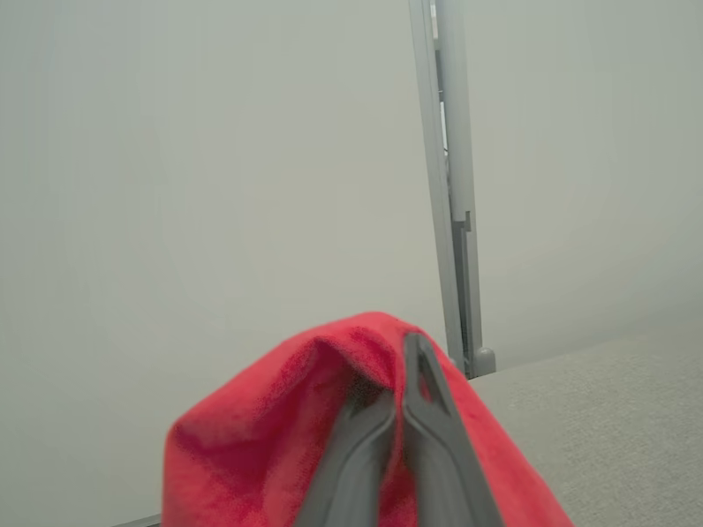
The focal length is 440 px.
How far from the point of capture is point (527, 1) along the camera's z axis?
2.054 ft

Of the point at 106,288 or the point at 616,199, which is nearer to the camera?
the point at 106,288

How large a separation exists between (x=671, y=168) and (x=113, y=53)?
34.43 inches

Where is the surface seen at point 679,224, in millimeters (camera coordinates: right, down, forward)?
(619, -77, 765)

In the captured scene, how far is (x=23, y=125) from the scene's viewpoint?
58.6 cm

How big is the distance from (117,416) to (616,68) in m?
0.967

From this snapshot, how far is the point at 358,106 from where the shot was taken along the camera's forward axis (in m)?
0.645

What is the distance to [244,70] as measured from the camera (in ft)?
1.997

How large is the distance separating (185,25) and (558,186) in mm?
592

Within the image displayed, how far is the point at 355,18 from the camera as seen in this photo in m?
0.610

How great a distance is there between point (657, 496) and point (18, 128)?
78.5cm

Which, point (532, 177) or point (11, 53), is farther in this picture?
point (532, 177)

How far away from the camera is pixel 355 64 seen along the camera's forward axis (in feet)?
2.062

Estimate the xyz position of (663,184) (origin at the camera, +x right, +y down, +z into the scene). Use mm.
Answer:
(560, -144, 738)

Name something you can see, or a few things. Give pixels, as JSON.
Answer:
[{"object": "red fabric", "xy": [243, 452]}]

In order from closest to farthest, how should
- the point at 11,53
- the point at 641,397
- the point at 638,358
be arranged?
the point at 641,397 < the point at 638,358 < the point at 11,53

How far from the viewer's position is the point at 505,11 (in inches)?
24.67

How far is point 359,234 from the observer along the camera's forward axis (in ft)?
2.285
